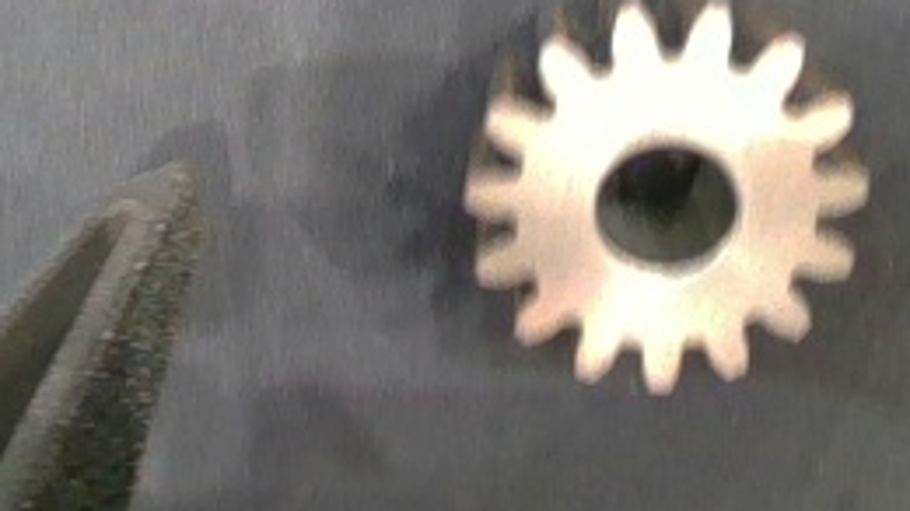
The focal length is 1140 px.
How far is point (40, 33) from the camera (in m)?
0.137
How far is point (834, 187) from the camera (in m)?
0.119
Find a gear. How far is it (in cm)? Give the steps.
Location: (687, 127)
Endpoints: (467, 197), (866, 197)
Apparent size = 866 - 467 = 399 px
True size ~ 4.2 cm
Depth = focal length * true size / apparent size = 1140 * 4.2 / 399 = 12.0 cm
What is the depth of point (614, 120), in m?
0.117
